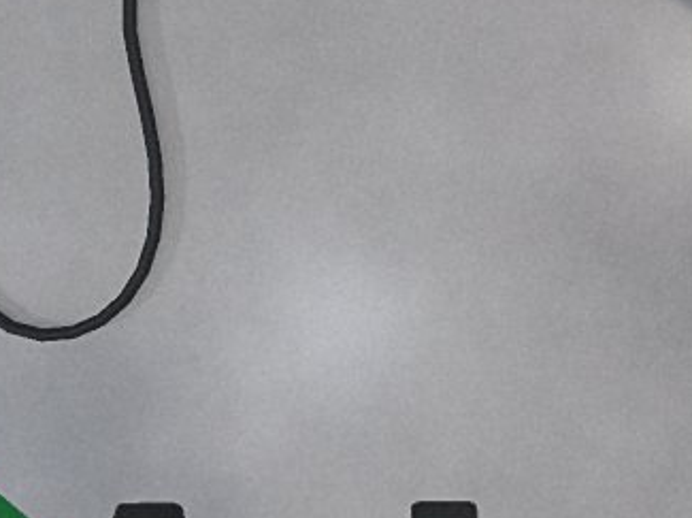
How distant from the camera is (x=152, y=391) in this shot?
33.0 centimetres

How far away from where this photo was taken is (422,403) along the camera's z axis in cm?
30.7

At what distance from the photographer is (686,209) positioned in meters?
0.28

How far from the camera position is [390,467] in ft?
1.02

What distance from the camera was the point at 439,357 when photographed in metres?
0.30

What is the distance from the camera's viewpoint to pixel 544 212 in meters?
0.29

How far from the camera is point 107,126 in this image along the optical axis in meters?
0.33

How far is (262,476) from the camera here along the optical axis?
32.3cm
